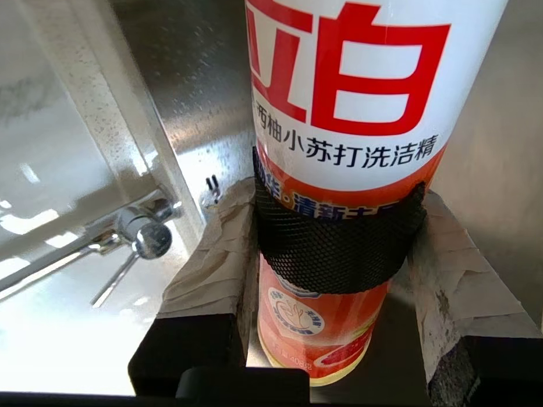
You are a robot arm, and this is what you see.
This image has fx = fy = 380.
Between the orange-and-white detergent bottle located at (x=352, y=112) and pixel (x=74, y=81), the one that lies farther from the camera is pixel (x=74, y=81).
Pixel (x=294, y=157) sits 9 centimeters from the camera.
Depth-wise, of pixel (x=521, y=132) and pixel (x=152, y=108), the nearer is pixel (x=521, y=132).
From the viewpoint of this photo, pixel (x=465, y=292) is 9 centimeters away.
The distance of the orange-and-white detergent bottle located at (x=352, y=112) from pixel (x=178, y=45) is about 39 centimeters.
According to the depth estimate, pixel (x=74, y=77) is 45 centimeters from the camera.
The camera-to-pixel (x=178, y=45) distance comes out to 41 centimeters.
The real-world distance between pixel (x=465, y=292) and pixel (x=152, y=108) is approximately 40 centimeters.
